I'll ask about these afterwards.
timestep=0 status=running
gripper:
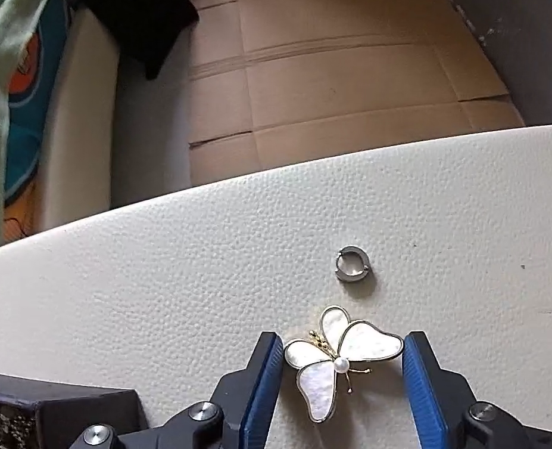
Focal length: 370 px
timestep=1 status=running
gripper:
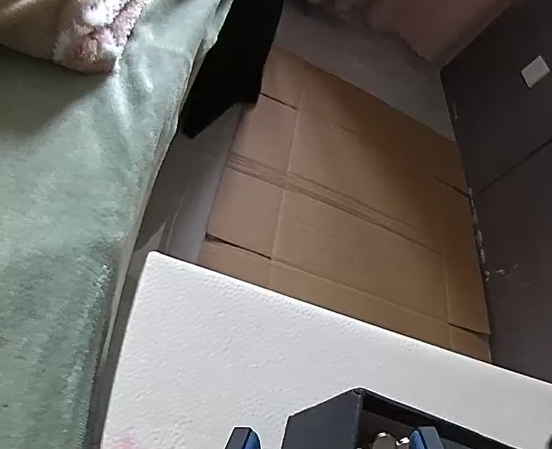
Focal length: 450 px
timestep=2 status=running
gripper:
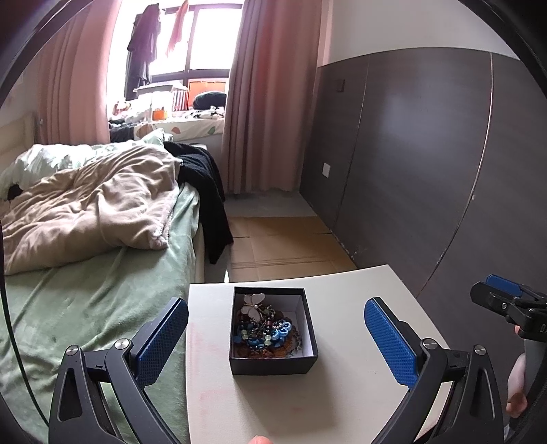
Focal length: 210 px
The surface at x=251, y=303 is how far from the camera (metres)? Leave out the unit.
0.287
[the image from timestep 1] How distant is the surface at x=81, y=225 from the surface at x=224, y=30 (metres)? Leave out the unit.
0.577
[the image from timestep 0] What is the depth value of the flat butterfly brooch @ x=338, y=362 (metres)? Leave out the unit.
0.116
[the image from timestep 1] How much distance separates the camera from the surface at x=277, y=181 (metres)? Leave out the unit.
0.920
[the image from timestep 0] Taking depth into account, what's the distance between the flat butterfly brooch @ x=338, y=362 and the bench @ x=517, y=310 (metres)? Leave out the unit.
0.073
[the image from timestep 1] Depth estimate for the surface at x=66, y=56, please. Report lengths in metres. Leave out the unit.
0.233
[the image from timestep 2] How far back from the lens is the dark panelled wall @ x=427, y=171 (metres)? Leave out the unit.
0.618
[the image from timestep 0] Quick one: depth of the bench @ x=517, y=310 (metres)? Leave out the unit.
0.117
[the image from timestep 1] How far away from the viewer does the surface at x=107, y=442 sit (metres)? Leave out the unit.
0.153
